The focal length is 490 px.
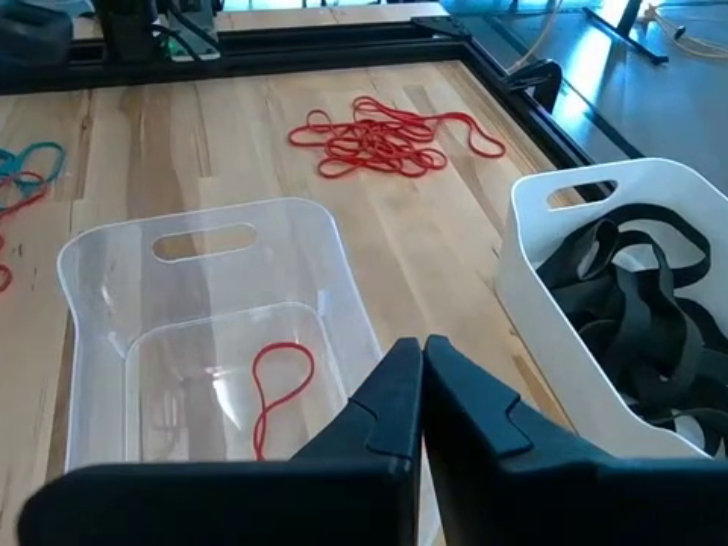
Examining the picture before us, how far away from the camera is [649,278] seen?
29.9cm

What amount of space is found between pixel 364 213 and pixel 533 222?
13.4cm

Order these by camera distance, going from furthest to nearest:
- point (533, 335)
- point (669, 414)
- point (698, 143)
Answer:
point (698, 143), point (533, 335), point (669, 414)

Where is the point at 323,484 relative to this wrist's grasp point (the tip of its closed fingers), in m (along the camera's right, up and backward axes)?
(-0.017, 0.004, 0.075)

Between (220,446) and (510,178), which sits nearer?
(220,446)

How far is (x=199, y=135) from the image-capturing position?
46.0cm

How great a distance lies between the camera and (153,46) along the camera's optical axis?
51.1 centimetres

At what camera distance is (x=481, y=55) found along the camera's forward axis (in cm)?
57.1

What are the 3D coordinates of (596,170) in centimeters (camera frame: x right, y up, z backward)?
(15.3, 6.7, -31.7)

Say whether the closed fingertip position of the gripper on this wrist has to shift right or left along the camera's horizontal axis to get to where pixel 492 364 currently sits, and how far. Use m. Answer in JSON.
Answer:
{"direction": "right", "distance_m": 0.067}

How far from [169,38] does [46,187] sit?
8.83 inches

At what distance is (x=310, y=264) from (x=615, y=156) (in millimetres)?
2129

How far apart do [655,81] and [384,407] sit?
3176 mm

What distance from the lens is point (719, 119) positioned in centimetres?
234.8

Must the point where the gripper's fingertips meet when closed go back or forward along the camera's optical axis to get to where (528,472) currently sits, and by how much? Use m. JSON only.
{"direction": "back", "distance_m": 0.056}

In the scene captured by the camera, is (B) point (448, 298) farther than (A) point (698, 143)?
No

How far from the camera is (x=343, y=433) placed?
0.206ft

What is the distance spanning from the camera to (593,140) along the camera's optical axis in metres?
2.156

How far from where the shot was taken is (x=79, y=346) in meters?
0.237

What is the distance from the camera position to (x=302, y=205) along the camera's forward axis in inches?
10.96

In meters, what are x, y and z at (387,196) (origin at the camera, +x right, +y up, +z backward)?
(0.020, 0.064, -0.413)

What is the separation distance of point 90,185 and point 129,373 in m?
0.191

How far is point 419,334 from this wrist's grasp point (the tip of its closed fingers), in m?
0.213

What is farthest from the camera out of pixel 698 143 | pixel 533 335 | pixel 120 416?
pixel 698 143

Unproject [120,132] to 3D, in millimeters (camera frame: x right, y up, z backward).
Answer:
(-223, 129, -456)

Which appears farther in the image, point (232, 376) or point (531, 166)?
point (531, 166)

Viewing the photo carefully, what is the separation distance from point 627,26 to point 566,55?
623 millimetres
